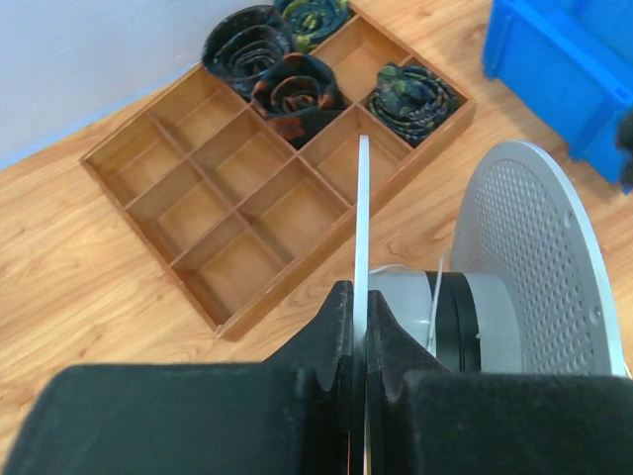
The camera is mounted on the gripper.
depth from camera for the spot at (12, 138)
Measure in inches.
21.4 in

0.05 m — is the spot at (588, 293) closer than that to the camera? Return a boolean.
false

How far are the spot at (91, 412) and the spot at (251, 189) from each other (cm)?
46.4 cm

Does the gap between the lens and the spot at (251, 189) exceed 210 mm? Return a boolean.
true

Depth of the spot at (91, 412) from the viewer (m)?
0.034 m

